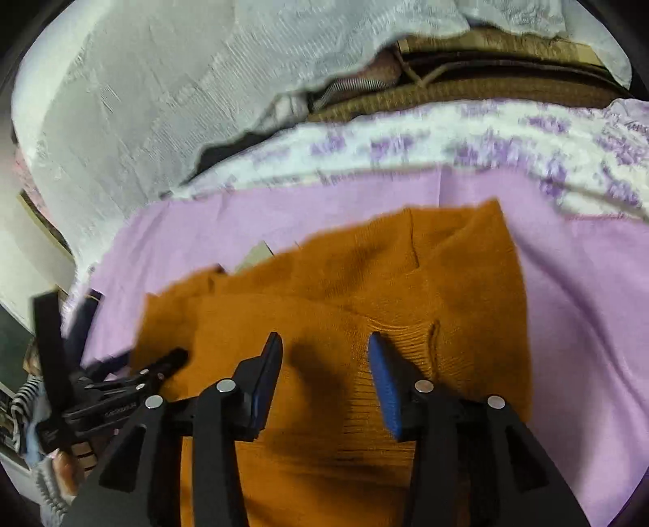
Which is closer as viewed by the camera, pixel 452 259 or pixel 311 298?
pixel 452 259

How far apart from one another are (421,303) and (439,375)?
0.114ft

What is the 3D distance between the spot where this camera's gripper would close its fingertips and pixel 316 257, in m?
0.053

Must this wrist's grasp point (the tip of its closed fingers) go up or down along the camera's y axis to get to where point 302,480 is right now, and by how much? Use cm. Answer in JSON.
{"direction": "down", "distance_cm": 5.9}

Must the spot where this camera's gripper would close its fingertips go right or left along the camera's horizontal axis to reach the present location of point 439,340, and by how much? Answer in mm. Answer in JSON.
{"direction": "right", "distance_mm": 47}

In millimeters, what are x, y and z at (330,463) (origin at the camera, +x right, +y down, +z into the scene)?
(2, 85, 90)

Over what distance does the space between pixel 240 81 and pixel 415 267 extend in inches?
17.99

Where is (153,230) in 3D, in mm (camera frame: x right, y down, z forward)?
(-338, -89, 393)

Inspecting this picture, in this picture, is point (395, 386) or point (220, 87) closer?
point (395, 386)

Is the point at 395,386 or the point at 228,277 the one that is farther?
the point at 228,277

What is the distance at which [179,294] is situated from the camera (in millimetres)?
219

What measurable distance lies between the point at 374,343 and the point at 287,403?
2.16 inches

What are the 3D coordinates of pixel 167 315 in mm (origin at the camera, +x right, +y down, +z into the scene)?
(-158, 39, 207)

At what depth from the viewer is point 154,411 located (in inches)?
2.23

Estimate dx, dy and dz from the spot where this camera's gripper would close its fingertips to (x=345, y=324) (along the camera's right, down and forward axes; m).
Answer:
(0.008, -0.012, -0.005)

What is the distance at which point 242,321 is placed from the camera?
0.157 m

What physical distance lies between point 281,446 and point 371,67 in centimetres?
46.8

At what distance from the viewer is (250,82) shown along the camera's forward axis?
1.087ft

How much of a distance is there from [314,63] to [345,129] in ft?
0.588

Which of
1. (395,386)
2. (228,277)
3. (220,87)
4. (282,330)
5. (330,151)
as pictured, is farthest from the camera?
(220,87)

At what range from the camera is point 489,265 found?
9.9 cm

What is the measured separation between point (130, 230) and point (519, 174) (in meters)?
0.672

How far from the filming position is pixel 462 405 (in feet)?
0.214

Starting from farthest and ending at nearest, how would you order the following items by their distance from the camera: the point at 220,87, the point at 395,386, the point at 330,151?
the point at 220,87, the point at 330,151, the point at 395,386

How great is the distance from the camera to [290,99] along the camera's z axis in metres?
0.359

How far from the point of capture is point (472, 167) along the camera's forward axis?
14.2 cm

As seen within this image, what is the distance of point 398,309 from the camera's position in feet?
0.376
